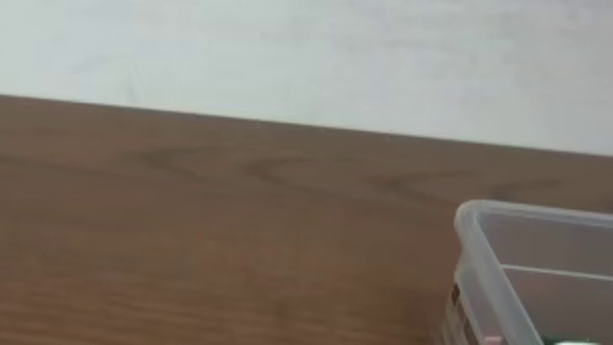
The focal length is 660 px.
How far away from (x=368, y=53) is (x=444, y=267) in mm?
229

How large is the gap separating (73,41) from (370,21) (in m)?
0.261

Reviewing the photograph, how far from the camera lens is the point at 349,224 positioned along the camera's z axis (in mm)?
486

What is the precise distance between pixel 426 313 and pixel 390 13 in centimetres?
28.8

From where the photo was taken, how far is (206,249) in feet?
1.400

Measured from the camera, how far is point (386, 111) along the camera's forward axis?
638mm

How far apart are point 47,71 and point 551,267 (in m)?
0.446

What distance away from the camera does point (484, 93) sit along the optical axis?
641 millimetres

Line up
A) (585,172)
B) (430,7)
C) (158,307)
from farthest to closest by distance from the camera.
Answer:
(585,172) > (430,7) > (158,307)

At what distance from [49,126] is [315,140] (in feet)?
0.776

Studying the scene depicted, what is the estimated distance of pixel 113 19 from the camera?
56.1 cm

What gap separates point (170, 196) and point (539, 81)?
0.365 meters

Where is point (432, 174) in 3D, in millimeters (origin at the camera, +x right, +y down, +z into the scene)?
(104, 3, 582)

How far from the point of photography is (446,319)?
33.4 centimetres

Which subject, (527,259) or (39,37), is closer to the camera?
(527,259)

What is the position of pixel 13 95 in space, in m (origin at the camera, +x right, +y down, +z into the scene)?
(-0.273, -0.072, 0.581)

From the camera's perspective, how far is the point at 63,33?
0.560m

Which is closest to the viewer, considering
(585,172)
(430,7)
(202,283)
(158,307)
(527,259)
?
(527,259)

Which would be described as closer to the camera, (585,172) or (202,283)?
(202,283)

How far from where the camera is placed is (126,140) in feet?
1.780

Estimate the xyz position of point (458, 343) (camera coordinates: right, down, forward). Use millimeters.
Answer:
(69, 79, 313)

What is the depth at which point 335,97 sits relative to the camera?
624mm
